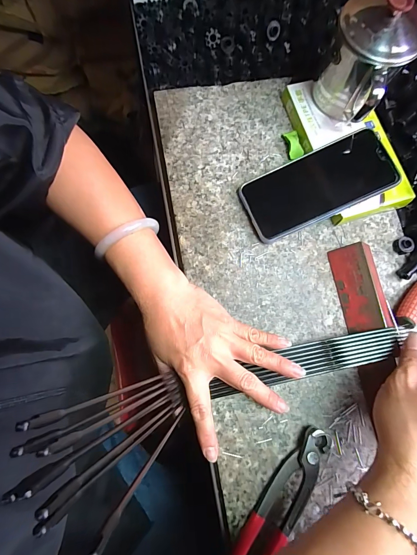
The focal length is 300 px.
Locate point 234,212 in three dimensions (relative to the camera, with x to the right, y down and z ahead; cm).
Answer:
(2.9, -7.3, 33.9)

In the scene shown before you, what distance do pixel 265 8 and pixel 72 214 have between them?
357mm

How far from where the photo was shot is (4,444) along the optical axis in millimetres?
210

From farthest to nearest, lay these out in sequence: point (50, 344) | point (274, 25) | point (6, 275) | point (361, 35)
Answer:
1. point (274, 25)
2. point (361, 35)
3. point (50, 344)
4. point (6, 275)

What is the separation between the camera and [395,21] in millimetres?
274

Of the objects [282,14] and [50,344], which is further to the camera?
[282,14]

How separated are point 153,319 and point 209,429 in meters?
0.111

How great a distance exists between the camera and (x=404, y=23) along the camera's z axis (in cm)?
27.3

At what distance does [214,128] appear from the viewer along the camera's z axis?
14.30 inches

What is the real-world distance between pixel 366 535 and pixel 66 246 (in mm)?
457

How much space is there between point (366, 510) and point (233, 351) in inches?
5.69

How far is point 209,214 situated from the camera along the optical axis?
0.336 metres

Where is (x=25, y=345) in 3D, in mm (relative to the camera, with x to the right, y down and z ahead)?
(-148, 56, 236)

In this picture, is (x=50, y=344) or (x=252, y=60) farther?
(x=252, y=60)

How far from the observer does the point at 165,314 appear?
10.83 inches

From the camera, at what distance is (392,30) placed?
0.913ft

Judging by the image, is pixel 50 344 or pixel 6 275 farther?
pixel 50 344

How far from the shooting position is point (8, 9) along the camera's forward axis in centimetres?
82.4

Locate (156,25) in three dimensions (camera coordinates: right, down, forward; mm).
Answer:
(-68, -322, 390)

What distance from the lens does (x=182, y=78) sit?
0.390 meters

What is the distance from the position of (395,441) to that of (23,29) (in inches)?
50.04

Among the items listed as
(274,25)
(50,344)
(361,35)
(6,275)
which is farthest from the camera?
(274,25)

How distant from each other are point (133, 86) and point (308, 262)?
1.051 metres
